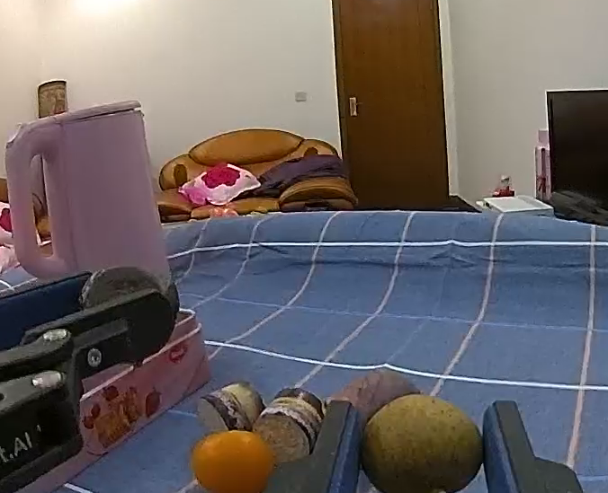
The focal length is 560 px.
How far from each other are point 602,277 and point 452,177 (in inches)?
171.41

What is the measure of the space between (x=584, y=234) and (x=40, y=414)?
1.452 feet

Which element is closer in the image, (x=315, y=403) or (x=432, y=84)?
(x=315, y=403)

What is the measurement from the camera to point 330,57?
4.370 metres

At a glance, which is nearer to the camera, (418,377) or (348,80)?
(418,377)

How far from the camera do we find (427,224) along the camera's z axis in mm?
518

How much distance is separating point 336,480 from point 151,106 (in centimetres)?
471.3

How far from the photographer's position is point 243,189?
367.9 cm

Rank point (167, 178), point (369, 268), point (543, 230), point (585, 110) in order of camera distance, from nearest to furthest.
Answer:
point (543, 230) < point (369, 268) < point (585, 110) < point (167, 178)

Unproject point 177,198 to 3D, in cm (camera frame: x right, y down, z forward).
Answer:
(-88.9, -33.8, 378.7)

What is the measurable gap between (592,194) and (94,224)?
5.806ft

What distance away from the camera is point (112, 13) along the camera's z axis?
4.302m

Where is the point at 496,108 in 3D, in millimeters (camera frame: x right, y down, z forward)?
(1198, -901, 3305)

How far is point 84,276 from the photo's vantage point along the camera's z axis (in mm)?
198

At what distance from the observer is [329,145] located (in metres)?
4.211

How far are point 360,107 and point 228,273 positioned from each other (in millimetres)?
4071

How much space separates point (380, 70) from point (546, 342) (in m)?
4.338

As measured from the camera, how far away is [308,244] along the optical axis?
57.0cm

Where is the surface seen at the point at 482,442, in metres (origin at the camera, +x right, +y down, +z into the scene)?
(0.037, 0.042, 0.109)

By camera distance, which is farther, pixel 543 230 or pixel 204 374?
pixel 543 230

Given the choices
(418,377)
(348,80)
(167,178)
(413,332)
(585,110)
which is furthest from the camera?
(348,80)

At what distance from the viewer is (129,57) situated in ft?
14.344

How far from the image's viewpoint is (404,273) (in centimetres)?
49.6
